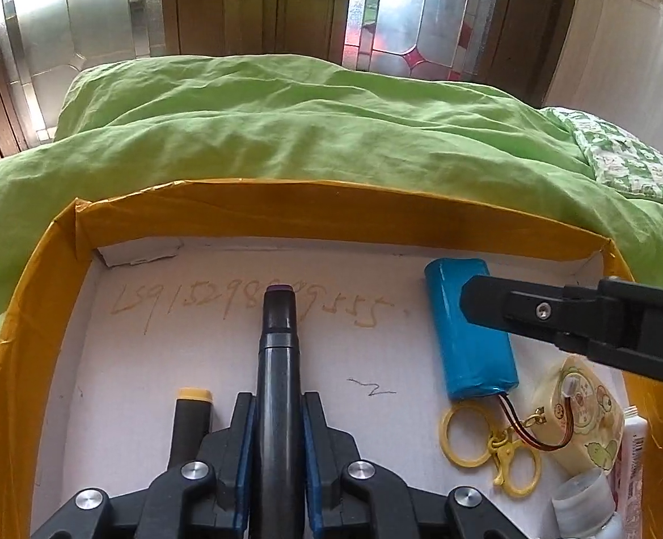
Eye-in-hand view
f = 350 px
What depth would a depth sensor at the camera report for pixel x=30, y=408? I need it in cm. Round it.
8 centimetres
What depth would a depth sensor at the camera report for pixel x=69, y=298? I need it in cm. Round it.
12 centimetres
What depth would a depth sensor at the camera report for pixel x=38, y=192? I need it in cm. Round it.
12 centimetres
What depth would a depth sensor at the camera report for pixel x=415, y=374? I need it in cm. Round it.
14 centimetres
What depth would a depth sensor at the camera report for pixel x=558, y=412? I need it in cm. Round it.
12 centimetres
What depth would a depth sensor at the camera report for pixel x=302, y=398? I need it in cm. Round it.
11 centimetres
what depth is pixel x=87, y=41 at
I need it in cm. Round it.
57 centimetres
